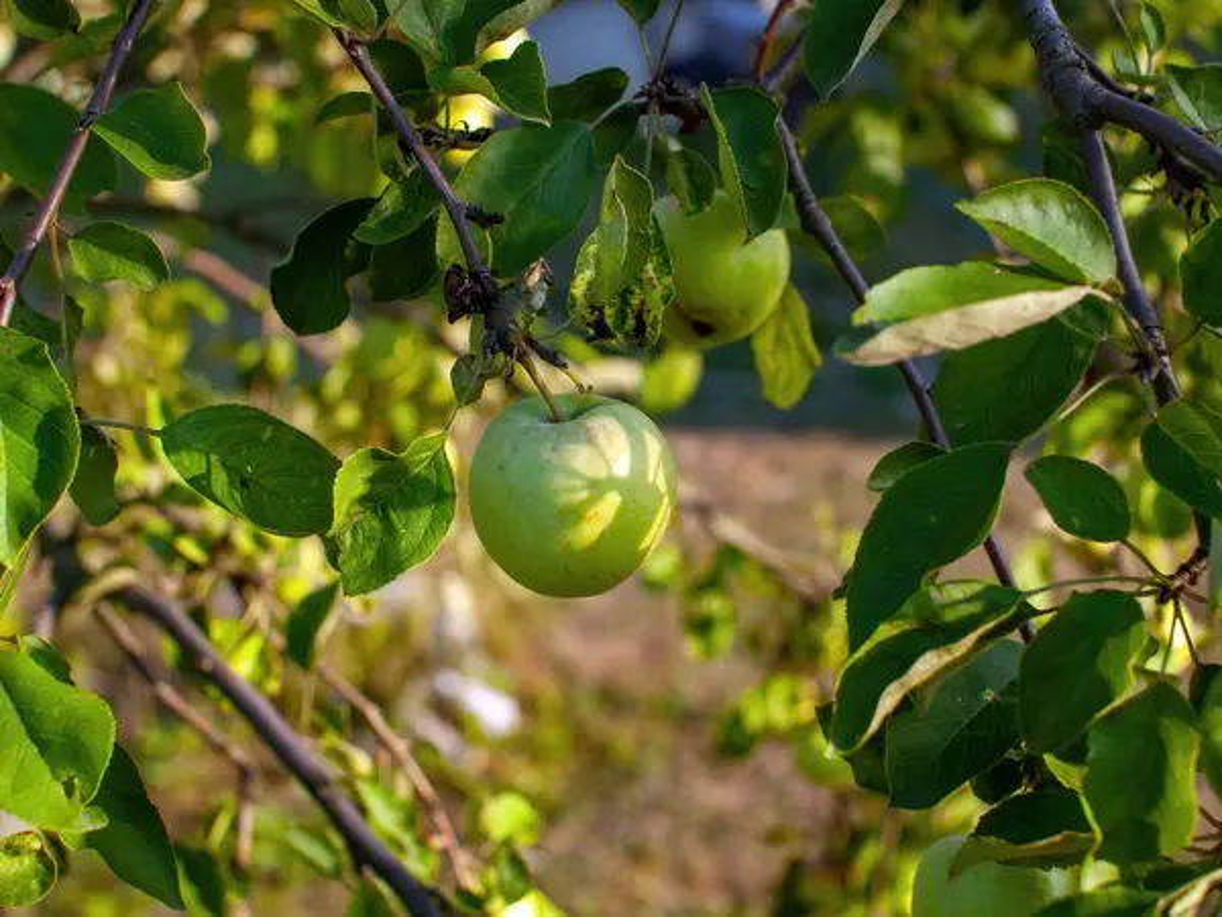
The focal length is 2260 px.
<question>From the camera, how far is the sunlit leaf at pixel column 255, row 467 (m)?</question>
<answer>0.70 meters</answer>
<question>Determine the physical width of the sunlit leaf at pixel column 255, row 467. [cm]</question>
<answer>3 centimeters</answer>
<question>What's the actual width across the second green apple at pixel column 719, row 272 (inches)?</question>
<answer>2 inches</answer>
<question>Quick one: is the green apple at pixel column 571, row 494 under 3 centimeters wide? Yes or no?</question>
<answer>no</answer>
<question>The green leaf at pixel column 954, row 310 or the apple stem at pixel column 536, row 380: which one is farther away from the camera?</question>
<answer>the apple stem</answer>
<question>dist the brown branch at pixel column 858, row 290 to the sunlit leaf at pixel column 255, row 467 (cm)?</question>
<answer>22 centimeters</answer>
